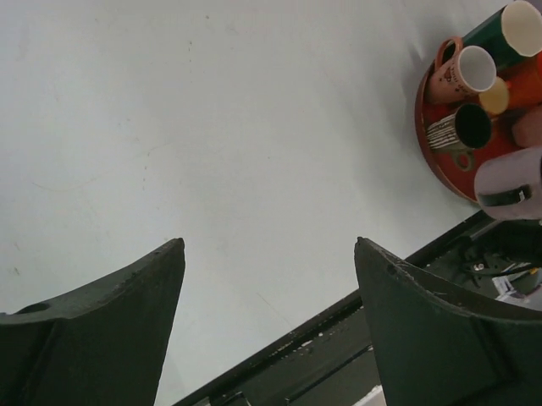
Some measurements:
From the camera, how far is the surface at (478,309)? Answer in cm. 6.8 centimetres
From the camera, how far is the surface at (218,126)? Answer in cm. 46.0 centimetres
From the camera, how far is the surface at (480,237)? Answer in cm. 56.5 centimetres
